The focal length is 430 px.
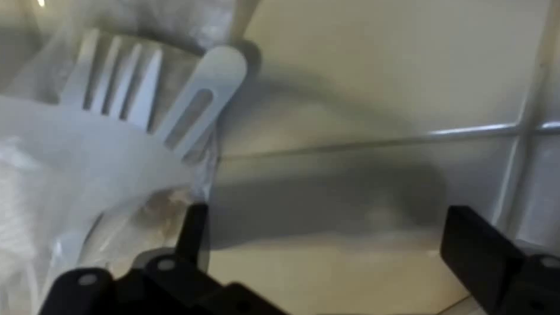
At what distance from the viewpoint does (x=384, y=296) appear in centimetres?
18.3

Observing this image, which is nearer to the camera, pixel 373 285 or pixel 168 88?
pixel 168 88

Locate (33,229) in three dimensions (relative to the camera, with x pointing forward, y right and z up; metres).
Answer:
(0.081, -0.048, -0.014)

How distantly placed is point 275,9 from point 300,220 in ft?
0.25

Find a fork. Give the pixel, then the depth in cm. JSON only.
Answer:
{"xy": [150, 86], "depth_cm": 12.8}

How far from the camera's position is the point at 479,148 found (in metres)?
0.16

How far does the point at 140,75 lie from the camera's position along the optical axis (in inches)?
5.03

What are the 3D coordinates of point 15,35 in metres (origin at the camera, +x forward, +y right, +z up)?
(0.124, -0.079, 0.036)

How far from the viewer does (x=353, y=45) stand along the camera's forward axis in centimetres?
13.8

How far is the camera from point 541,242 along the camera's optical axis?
0.18 meters

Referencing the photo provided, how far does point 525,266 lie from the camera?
0.12 meters

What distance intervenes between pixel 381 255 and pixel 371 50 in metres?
0.08

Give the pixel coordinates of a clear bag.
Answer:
(141,223)

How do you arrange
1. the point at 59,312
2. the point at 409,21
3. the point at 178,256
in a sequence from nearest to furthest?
the point at 59,312 → the point at 178,256 → the point at 409,21

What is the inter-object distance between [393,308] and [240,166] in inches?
3.70

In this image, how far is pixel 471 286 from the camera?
0.476ft

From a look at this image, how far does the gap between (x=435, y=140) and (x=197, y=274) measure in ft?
0.31

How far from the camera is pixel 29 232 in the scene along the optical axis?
0.264 ft

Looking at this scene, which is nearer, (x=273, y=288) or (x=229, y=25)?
(x=229, y=25)
